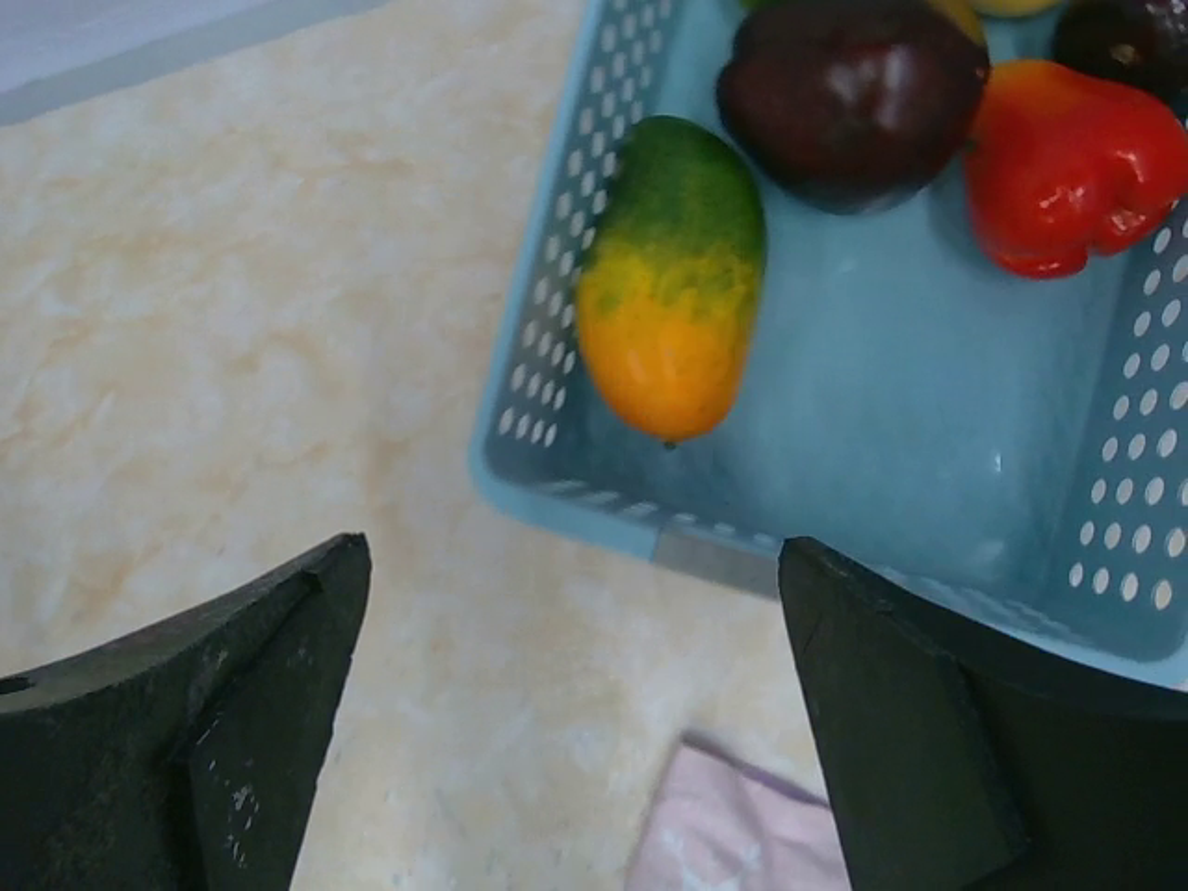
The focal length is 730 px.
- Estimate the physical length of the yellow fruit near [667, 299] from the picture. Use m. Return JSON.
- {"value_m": 0.110}
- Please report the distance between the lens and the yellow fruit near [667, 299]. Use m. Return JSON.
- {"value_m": 0.237}
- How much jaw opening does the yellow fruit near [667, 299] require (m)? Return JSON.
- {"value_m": 0.061}
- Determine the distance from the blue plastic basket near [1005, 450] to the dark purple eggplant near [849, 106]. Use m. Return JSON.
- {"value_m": 0.138}
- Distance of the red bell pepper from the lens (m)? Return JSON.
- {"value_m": 0.227}
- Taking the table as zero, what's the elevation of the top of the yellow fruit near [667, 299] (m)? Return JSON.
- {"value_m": 0.065}
